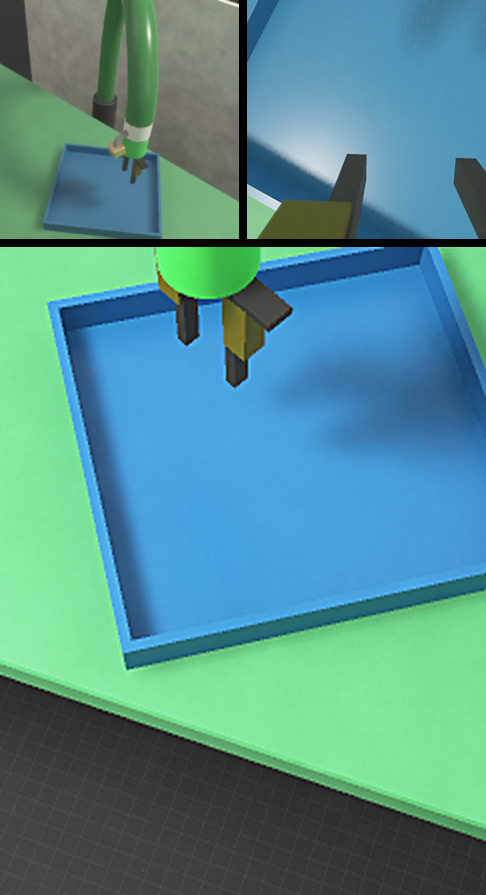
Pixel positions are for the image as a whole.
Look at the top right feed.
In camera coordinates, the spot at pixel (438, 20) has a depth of 197 mm.
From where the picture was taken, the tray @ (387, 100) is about 211 mm away.
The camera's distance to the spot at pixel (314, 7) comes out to 200 mm.
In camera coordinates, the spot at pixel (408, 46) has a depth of 202 mm.
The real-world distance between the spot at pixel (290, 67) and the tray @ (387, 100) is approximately 71 mm.
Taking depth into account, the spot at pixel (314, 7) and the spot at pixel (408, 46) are 68 mm apart.
